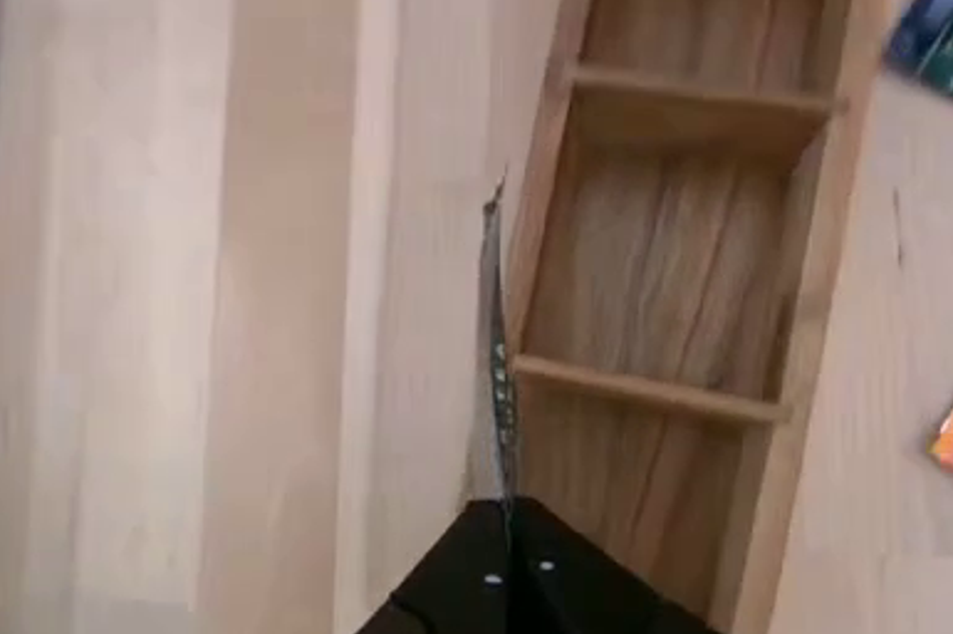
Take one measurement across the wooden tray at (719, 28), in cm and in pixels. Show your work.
Real size ≈ 7.7 cm
Edge pixels: (517, 234), (830, 294)
Apparent size = √((830 − 517)² + (294 − 234)²) = 319 px
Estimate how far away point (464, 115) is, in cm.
26.4
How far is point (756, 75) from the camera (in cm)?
24.1
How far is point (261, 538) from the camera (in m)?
0.264
